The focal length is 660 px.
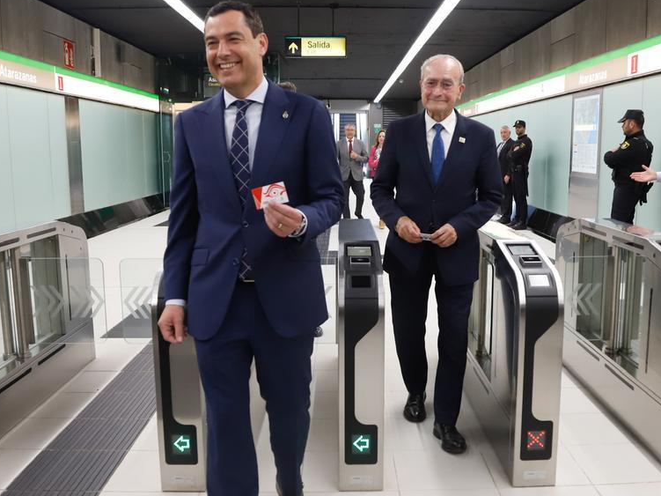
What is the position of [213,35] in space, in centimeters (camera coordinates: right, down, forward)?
(-32, -58, 186)

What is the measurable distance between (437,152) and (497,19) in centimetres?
820

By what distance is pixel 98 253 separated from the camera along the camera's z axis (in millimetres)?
8858

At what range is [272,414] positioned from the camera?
7.10 feet

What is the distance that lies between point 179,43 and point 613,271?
1076cm

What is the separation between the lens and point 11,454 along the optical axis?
10.0 ft

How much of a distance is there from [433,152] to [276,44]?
10.4 metres

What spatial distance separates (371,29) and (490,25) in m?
1.97

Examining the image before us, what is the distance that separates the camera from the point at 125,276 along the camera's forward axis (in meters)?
5.81

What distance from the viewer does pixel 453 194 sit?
2801 mm

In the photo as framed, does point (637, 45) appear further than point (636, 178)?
Yes

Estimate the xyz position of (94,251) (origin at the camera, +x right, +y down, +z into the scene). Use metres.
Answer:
(-3.15, 0.05, 9.09)

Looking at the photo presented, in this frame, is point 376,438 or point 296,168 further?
point 376,438

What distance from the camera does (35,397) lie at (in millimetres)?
3595

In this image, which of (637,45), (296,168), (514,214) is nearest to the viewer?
(296,168)

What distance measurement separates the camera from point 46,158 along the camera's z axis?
9092 millimetres

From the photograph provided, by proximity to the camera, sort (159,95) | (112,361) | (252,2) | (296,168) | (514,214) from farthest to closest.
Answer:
1. (159,95)
2. (514,214)
3. (252,2)
4. (112,361)
5. (296,168)

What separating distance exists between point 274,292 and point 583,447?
1911 millimetres

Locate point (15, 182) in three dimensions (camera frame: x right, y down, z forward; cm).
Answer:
(-381, -78, 831)

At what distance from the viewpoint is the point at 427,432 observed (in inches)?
125

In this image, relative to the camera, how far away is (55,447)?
10.3 ft

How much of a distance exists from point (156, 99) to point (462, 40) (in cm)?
652

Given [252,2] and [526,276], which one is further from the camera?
[252,2]
